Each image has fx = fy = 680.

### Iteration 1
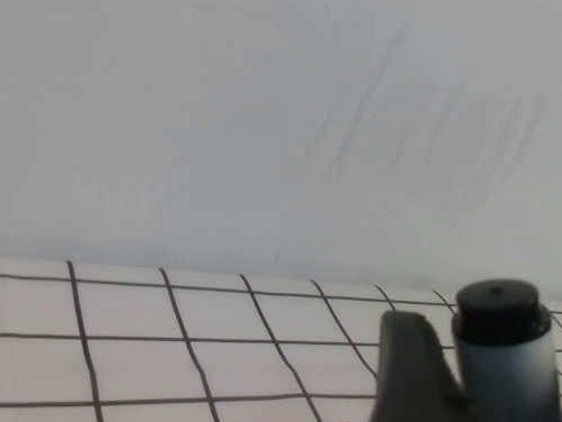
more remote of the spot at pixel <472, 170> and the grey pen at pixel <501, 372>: The spot at pixel <472, 170>
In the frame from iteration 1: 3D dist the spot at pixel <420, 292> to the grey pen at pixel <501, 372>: 34.5 cm

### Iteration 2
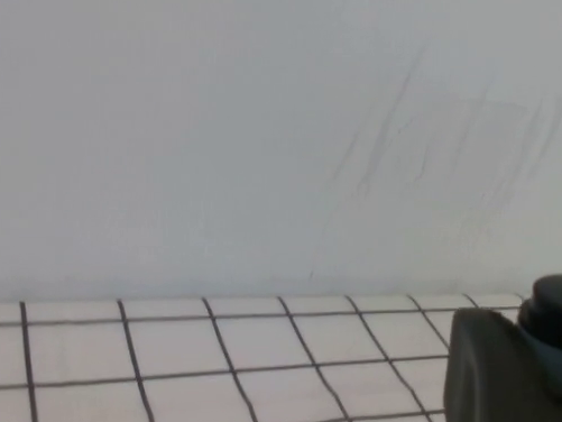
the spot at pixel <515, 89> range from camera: 39.5 cm
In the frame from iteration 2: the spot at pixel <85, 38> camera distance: 29.3 cm
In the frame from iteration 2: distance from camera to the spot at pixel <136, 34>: 30.0 cm
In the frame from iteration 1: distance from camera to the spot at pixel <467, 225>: 44.2 cm
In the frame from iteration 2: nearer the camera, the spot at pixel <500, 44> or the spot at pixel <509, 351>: The spot at pixel <509, 351>
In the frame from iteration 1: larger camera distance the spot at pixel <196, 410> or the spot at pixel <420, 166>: The spot at pixel <420, 166>
